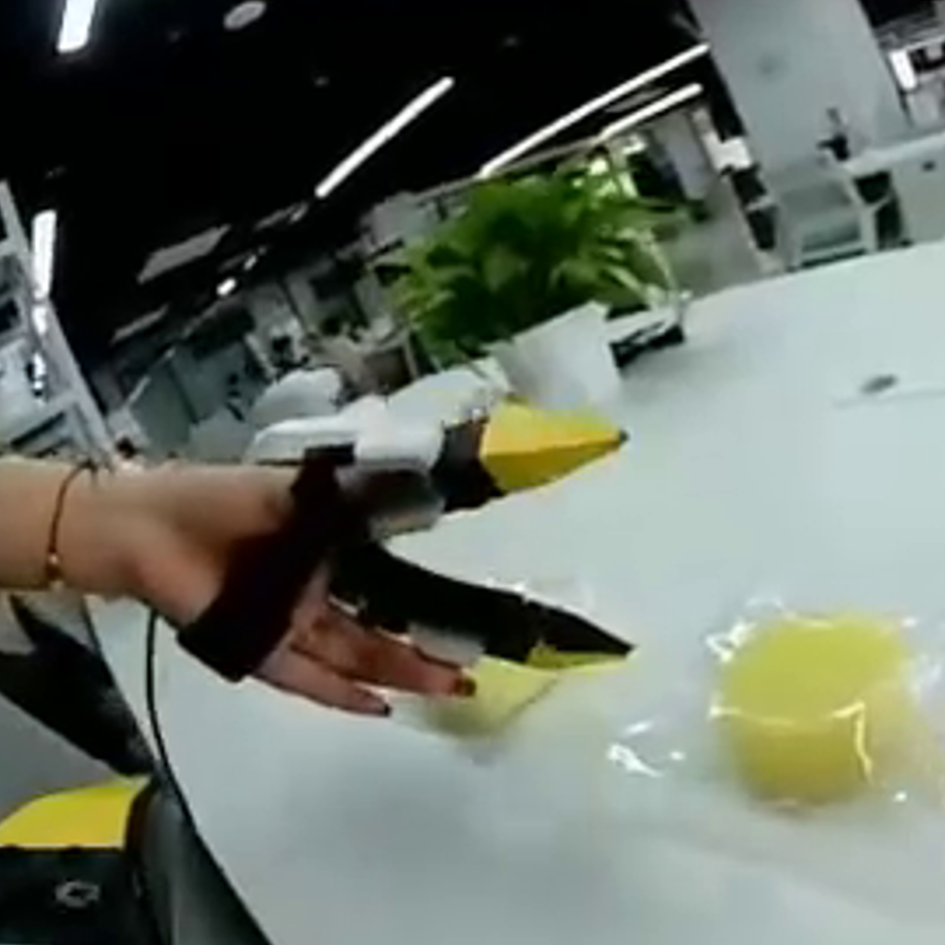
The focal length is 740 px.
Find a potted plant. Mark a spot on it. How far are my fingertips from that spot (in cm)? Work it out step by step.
Where the fingertips would meet: pixel (622, 770), depth ≈ 12.8 cm
Potted plant: pixel (523, 271), depth ≈ 83.8 cm
Forward = object depth − fingertip depth = 83.8 − 12.8 = 71.0 cm
Right of the fingertips ≈ -5.5 cm
Down from the fingertips ≈ -28.5 cm
Total distance = √(forward² + right² + down²) = √(71.0² + (-5.5)² + (-28.5)²) = 76.7 cm
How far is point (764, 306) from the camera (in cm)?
111.3
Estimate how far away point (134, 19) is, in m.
2.588
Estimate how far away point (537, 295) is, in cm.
87.5
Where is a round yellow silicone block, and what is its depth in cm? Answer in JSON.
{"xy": [817, 715], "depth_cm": 24.4}
